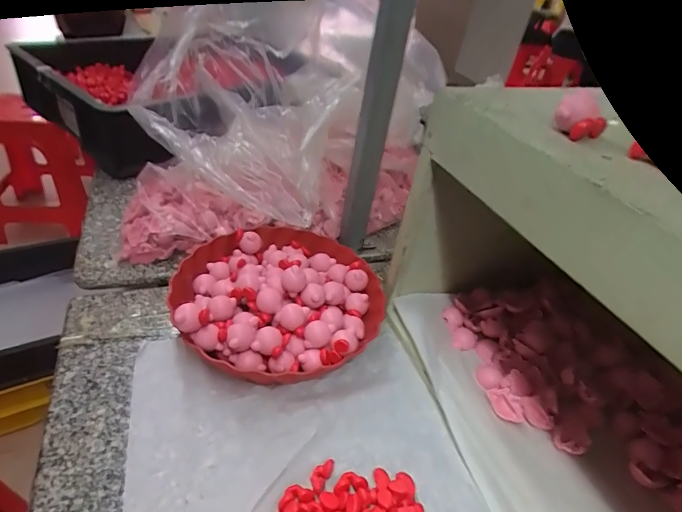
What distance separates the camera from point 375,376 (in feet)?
1.569

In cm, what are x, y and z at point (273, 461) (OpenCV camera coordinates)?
(-6.1, 18.6, 38.2)

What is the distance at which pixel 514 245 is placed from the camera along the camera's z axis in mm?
488

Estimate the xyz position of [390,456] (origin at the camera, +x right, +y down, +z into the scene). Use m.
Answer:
(0.047, 0.191, 0.408)

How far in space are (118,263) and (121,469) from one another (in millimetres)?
279

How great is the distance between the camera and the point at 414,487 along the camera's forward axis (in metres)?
0.382

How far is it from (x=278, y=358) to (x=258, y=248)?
17.4 centimetres

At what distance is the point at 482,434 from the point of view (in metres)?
0.427

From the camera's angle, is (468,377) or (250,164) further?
(250,164)

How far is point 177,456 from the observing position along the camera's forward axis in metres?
0.377

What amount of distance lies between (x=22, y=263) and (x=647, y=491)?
1.529 meters

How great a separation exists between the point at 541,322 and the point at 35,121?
1.828 metres

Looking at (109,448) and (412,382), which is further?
(412,382)

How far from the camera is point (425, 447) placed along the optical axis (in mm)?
419

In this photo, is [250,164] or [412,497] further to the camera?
[250,164]

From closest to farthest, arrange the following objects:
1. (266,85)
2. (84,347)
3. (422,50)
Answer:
(84,347) < (422,50) < (266,85)

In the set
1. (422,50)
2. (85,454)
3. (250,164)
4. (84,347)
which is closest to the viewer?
(85,454)

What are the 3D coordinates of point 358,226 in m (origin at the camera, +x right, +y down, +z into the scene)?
(0.024, -0.043, 0.614)

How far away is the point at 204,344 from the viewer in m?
0.434

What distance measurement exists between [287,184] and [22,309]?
47.46 inches

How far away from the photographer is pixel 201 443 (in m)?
0.390

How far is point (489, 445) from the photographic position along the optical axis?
0.419 metres

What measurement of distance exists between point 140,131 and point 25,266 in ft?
3.147
